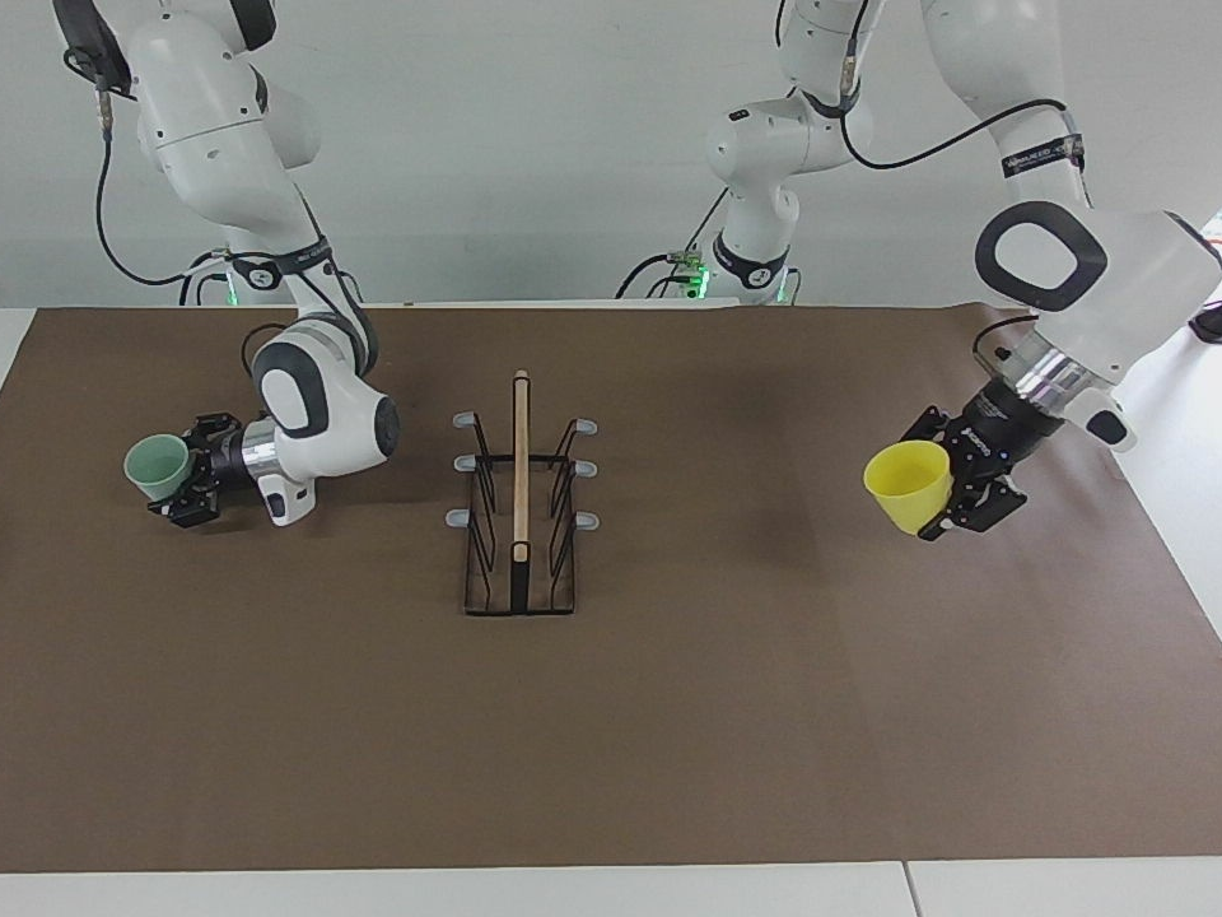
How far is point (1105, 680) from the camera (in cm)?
90.8
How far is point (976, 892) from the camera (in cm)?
77.5
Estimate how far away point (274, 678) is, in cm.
89.3
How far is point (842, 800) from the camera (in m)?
0.82
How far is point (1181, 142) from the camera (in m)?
1.77
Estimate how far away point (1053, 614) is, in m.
0.96
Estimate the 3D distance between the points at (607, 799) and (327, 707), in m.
0.32
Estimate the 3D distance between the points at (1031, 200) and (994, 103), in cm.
13.5
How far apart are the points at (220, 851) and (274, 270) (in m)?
0.86
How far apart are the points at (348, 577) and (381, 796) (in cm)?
26.2
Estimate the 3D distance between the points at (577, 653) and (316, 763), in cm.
31.3
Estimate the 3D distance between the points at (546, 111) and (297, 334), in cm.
103.8
